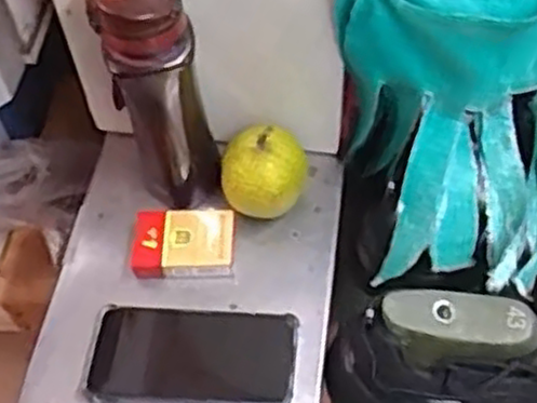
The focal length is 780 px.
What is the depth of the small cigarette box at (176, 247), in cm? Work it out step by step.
Opposite edges: (130, 244), (234, 242)
Real size ≈ 9.2 cm
Apparent size = √((234 − 130)² + (244 − 242)²) = 104 px
Distance = focal length × real size / apparent size = 780 × 9.2 / 104 = 69.0 cm
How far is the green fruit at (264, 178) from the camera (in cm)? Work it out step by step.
Opposite edges: (264, 124), (264, 219)
Real size ≈ 8.6 cm
Apparent size = 219 − 124 = 95 px
Distance = focal length × real size / apparent size = 780 × 8.6 / 95 = 70.6 cm
